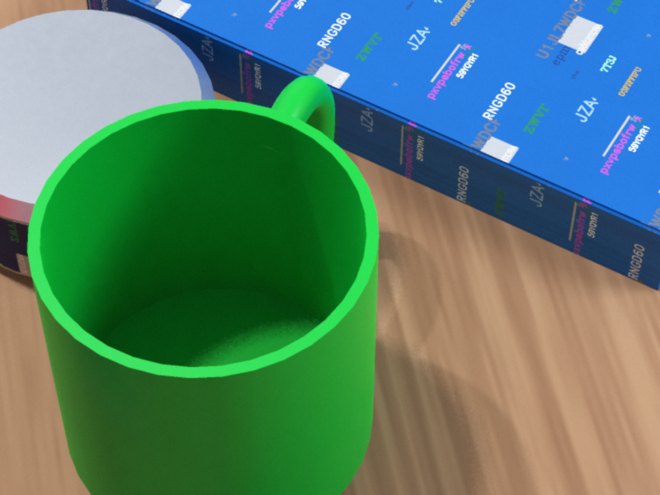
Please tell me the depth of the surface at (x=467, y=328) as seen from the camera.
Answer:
From where the picture was taken, the surface at (x=467, y=328) is about 54.9 centimeters away.
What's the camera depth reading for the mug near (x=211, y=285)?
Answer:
The z-distance from the camera to the mug near (x=211, y=285) is 55.1 centimeters.
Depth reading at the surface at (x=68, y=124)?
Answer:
The image puts the surface at (x=68, y=124) at a depth of 55.0 centimeters.
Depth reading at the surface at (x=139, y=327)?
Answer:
From the viewpoint of this photo, the surface at (x=139, y=327) is 54.4 centimeters away.
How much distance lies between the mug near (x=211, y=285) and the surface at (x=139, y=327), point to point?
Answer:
The Euclidean distance from the mug near (x=211, y=285) to the surface at (x=139, y=327) measures 2.5 centimeters.
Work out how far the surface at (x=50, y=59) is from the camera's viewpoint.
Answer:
Relative to the camera, the surface at (x=50, y=59) sits at a depth of 56.6 centimeters.
